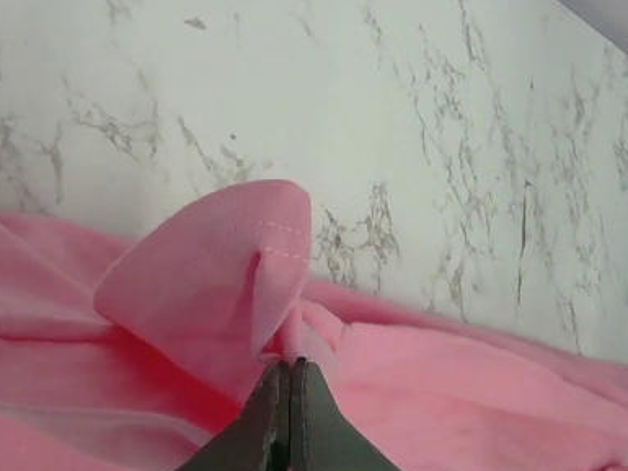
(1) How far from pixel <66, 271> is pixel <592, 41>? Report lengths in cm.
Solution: 52.8 cm
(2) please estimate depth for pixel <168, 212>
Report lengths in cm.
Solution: 32.6 cm
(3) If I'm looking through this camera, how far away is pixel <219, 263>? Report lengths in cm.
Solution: 16.1 cm
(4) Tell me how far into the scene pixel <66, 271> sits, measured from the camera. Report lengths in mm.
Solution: 274 mm
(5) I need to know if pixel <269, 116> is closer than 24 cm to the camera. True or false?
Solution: false
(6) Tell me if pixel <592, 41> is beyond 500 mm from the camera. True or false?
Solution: true
